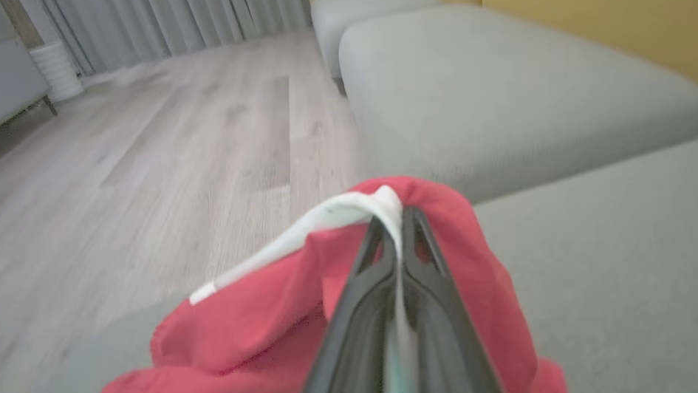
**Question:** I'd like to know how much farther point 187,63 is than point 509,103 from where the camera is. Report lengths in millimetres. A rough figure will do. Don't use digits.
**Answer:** two thousand three hundred twenty millimetres

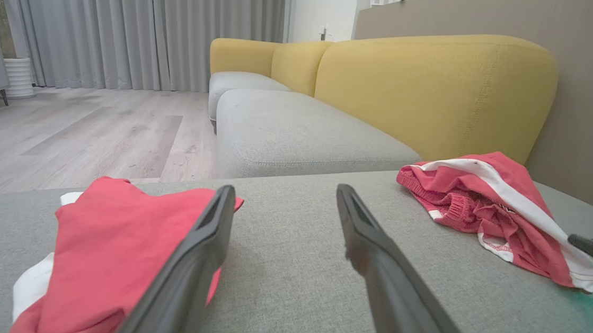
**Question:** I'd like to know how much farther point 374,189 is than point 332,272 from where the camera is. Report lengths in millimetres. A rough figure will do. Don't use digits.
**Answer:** one hundred seventy-five millimetres

